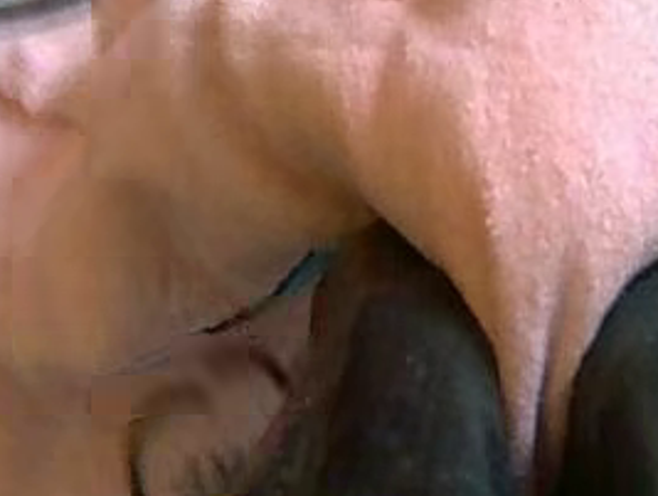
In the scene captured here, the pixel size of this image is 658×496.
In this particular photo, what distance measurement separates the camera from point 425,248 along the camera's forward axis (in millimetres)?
67

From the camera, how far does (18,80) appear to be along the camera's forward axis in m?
0.28

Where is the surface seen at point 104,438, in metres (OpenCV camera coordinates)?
(-0.060, 0.052, 0.273)

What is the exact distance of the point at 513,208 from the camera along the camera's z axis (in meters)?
0.06

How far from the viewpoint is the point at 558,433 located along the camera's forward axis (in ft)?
0.20

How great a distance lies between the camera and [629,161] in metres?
0.06

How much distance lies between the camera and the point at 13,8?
0.29 m

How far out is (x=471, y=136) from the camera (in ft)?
0.22

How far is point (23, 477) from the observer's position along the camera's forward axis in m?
0.28

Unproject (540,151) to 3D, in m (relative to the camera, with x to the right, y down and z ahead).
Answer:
(0.014, -0.006, 0.064)

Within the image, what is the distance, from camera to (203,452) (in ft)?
0.88
